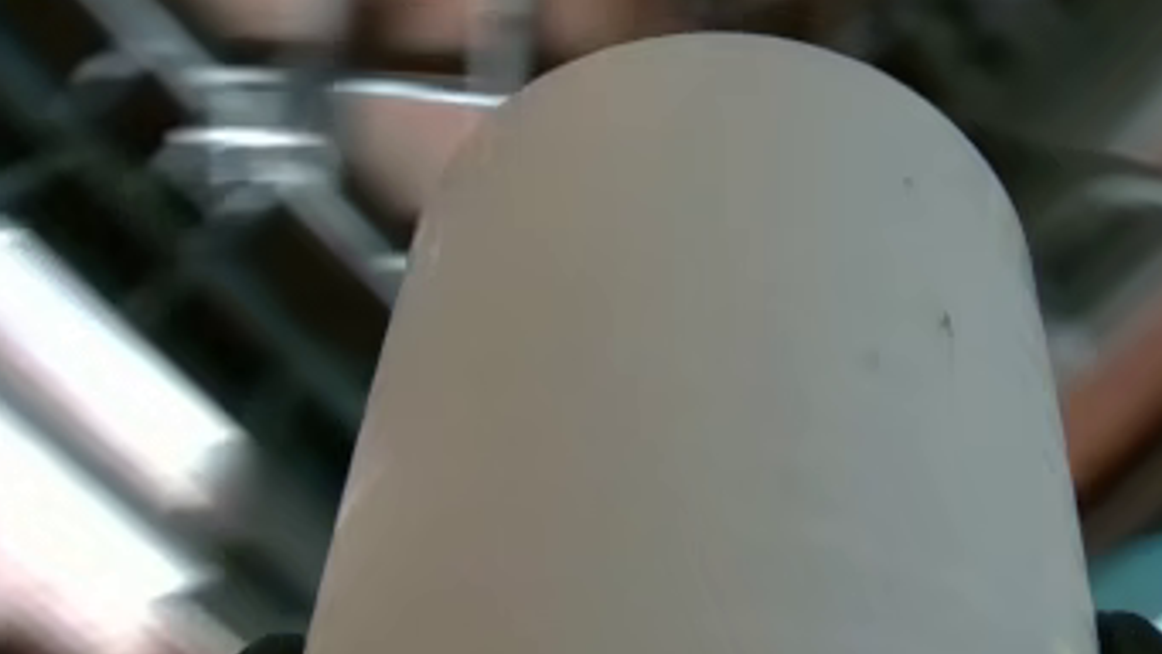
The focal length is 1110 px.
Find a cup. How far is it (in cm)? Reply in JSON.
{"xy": [713, 468], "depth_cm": 7.4}
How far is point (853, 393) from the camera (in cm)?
8.0
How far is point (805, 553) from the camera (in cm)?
7.1
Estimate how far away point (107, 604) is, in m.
0.271
